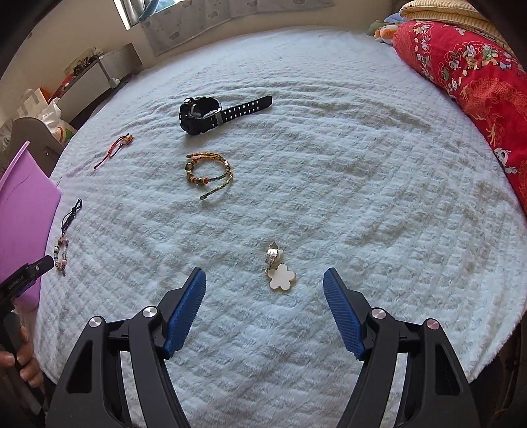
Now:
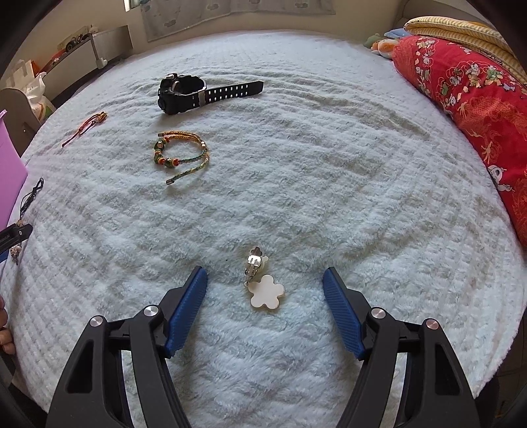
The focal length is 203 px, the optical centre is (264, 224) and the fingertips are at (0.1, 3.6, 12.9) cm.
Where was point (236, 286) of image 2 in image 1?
[259, 273]
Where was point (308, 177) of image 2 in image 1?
[313, 184]
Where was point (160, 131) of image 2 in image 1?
[188, 152]
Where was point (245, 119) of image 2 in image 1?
[259, 135]
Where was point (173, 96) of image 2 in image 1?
[194, 120]
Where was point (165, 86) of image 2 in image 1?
[184, 111]
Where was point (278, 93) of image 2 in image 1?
[286, 104]
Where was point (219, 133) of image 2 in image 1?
[239, 151]
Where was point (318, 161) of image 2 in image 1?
[321, 169]
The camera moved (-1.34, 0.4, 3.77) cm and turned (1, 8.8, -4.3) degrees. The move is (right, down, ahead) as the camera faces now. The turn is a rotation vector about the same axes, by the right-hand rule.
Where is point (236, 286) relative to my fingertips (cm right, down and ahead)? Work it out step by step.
Same point in image 1: (259, 273)
Lens distortion: too large to triangulate
Estimated depth ≈ 10.8 cm
Right of the camera = (x − centre x) × depth ÷ focal length = (236 − 264) × 10.8 ÷ 203 = -1.5 cm
Down from the camera = (y − centre y) × depth ÷ focal length = (286 − 224) × 10.8 ÷ 203 = 3.3 cm
From the fingertips = (right, down, depth) − fingertips = (-1.5, 3.3, 10.8) − (0.1, 3.6, 12.9) = (-1.6, -0.3, -2.1) cm
Would the fingertips close on that exact spot? yes
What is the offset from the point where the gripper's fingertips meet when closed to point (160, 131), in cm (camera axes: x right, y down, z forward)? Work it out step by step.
Same point in image 1: (188, 152)
Lens distortion: too large to triangulate
Estimated depth ≈ 18.5 cm
Right of the camera ≈ -11.5 cm
Down from the camera ≈ -10.3 cm
From the fingertips = (right, down, depth) − fingertips = (-11.5, -10.3, 18.5) − (0.1, 3.6, 12.9) = (-11.6, -13.9, 5.6) cm
Would the fingertips close on that exact spot? no
